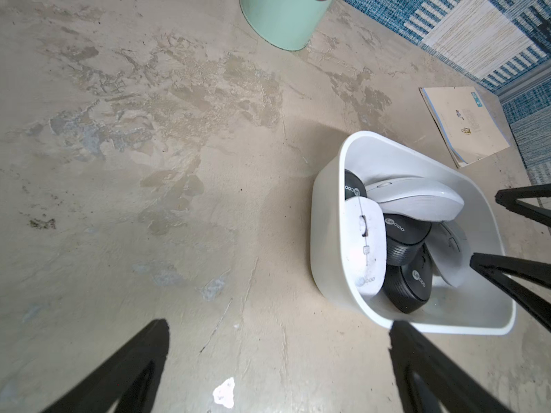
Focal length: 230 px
After a 20cm push forward along its pointing axis, is the end effector still shy of the white mouse at column 419, row 198? True or false?
False.
State the lateral offset of the white mouse at column 419, row 198 with respect to the gripper tips.
Close to 13.9cm right.
